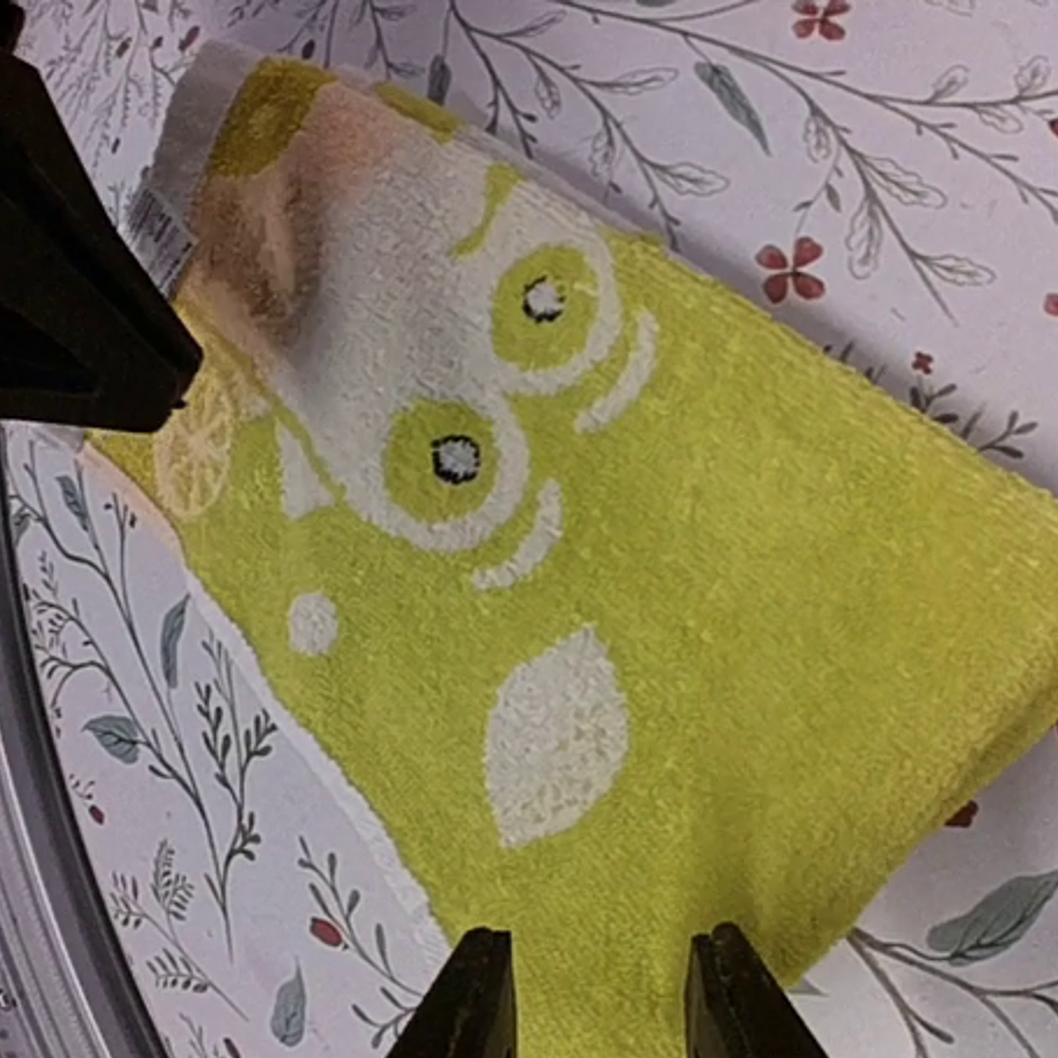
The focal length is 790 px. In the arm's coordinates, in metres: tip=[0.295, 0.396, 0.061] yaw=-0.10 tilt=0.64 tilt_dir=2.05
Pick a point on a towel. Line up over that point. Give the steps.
Towel: at (656, 622)
Going straight down, the gripper lands at: (675, 880)
Error right in the image ~ -0.004 m
Error up in the image ~ 0.044 m
Image right, in the arm's axes = (cos(yaw), sin(yaw)) = (cos(-0.10), sin(-0.10)) = (0.995, -0.100)
Image up, in the arm's axes = (-sin(yaw), cos(yaw)) = (0.100, 0.995)
Move = error right * image right + error up * image up = -0.004 * (0.995, -0.100) + 0.044 * (0.100, 0.995) = (0.000, 0.044) m
Target = tip + move = (0.295, 0.396) + (0.000, 0.044) = (0.295, 0.440) m
Length of the move = sqrt(0.000**2 + 0.044**2) = 0.044 m
Lined up to begin with (within 0.02 m)? 0.044 >= 0.02, so no
